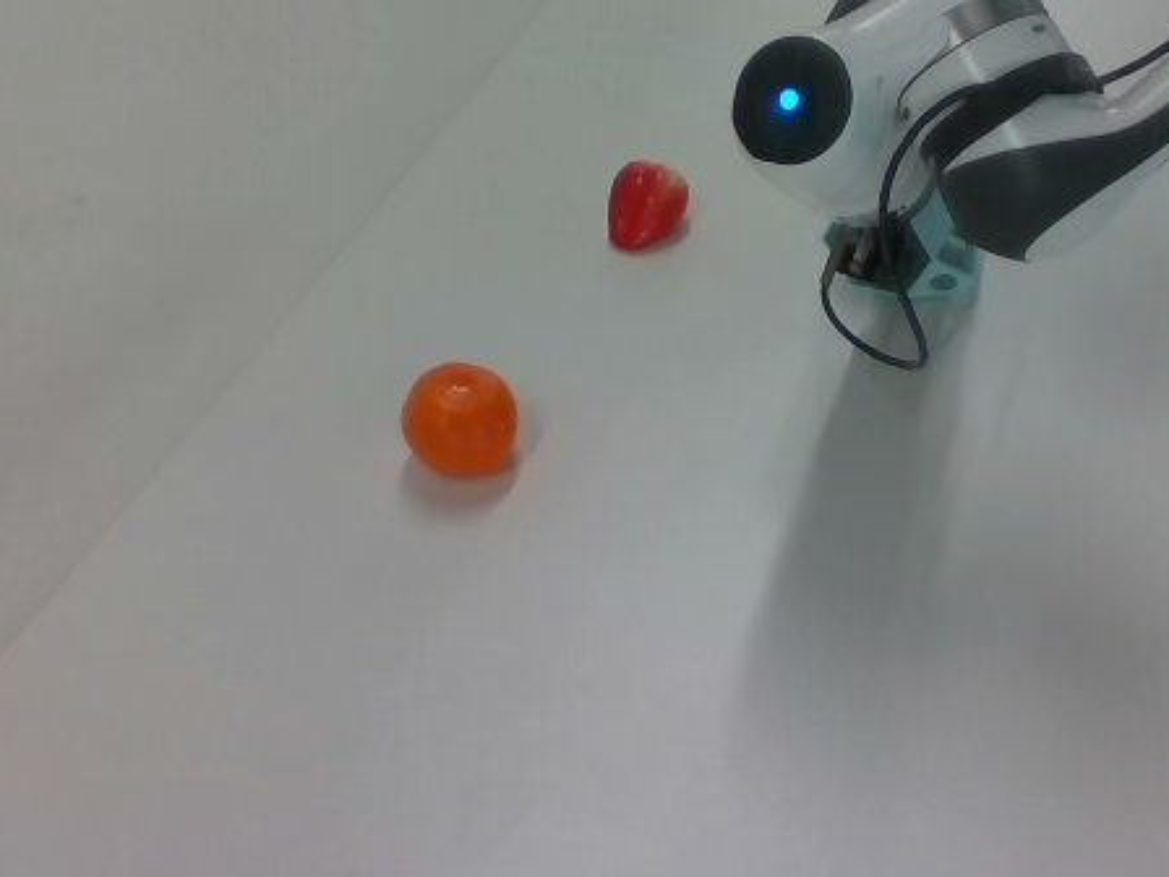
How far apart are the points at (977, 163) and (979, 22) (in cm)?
7.4
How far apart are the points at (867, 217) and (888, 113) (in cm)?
11.2
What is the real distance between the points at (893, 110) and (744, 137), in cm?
8.4
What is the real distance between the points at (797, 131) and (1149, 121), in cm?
17.6
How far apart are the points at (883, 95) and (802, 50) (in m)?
0.049
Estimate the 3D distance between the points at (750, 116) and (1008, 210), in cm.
14.1
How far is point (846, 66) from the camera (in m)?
0.817
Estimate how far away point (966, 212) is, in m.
0.836
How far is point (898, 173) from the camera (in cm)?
91.7
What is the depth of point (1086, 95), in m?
0.820
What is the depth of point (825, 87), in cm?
81.8
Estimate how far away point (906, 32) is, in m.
0.829
